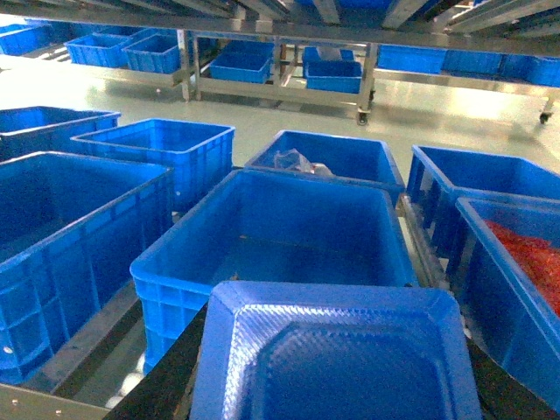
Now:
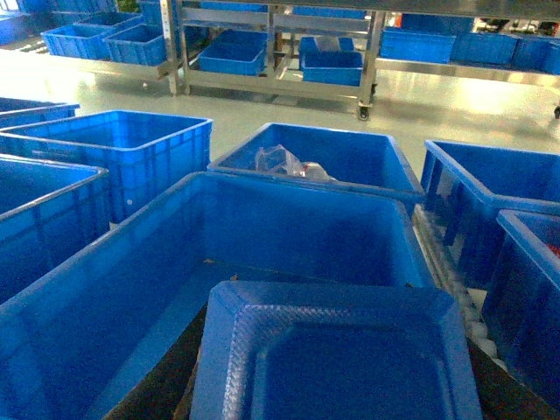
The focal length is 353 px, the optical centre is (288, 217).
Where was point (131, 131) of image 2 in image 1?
[165, 136]
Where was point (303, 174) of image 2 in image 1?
[312, 172]
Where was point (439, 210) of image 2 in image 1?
[421, 202]
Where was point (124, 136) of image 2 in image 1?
[159, 141]
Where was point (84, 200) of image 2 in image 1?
[160, 189]
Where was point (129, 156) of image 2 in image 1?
[180, 157]
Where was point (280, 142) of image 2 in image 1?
[293, 146]
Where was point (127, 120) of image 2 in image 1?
[161, 127]
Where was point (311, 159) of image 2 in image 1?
[318, 160]
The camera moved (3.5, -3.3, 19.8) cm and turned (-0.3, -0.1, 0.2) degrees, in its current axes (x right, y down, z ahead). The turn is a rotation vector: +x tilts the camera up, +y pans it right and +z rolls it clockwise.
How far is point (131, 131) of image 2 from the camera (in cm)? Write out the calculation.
Match in image 1: (165, 136)
Lens distortion: small
Corrected for the turn = (165, 136) rotated by (0.3, 0.1, -0.2) degrees = (165, 135)
Parallax in x = 165 - 131 = 34 px
Pixels from centre = 165 - 288 = -123 px
Depth = (focal length × move right - pixels from centre × move ahead) / parallax = (353 × 3.5 - (-123) × 19.8) / 34 = (1235.5 - (-2435.4)) / 34 = 3670.9 / 34 = 108.0 cm
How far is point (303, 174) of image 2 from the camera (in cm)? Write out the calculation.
Match in image 1: (312, 172)
Lens distortion: small
Corrected for the turn = (312, 172) rotated by (0.3, 0.1, -0.2) degrees = (312, 170)
Parallax in x = 312 - 303 = 9 px, too small to triangulate
Depth by eye ≈ 79.3 cm
